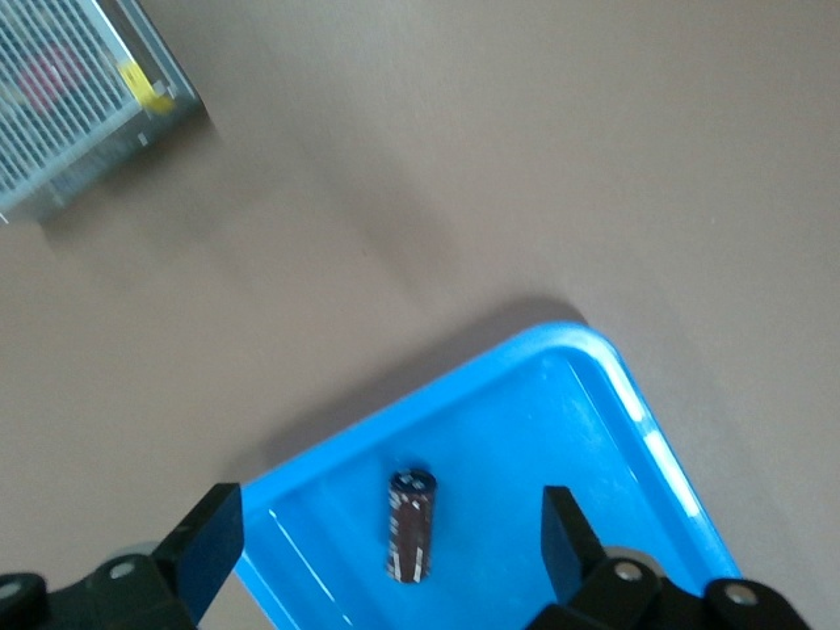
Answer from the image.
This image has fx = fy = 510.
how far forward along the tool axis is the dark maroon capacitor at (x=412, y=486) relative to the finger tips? 13.2 centimetres
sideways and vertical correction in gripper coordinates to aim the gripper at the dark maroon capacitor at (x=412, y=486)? Right by 0.3 centimetres and down by 4.7 centimetres
